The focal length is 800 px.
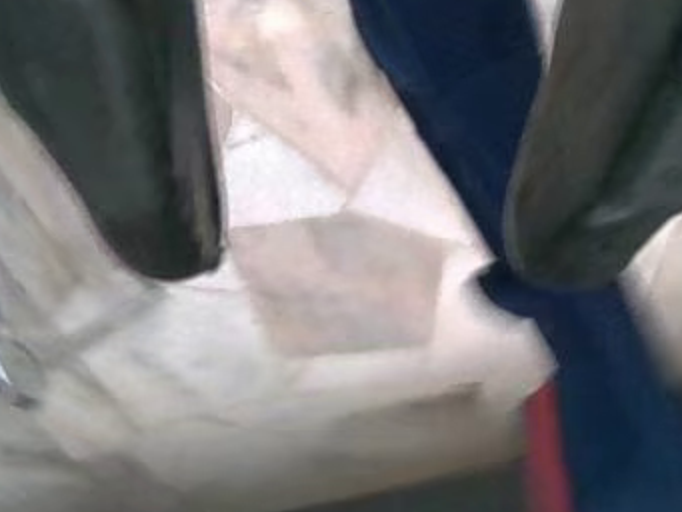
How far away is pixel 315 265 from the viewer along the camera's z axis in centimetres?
101.2

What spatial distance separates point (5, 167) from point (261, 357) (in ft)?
1.35

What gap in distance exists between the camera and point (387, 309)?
1.07 meters

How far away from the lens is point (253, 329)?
1066 millimetres

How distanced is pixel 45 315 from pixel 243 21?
455 mm

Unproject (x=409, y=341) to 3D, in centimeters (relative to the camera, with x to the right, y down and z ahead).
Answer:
(9.5, 12.0, 111.6)

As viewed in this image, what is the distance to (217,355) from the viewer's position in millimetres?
1086

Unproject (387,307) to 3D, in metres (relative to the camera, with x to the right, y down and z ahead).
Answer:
(0.062, 0.069, 1.071)

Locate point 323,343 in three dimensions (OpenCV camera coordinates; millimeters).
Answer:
(-25, 120, 1097)

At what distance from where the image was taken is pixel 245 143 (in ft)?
2.95

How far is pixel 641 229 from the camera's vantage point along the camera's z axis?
0.08 metres

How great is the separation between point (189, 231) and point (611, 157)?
0.04 m

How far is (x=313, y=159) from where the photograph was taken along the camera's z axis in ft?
3.03

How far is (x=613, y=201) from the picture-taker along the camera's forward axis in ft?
0.25

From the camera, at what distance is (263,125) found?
88.8 centimetres
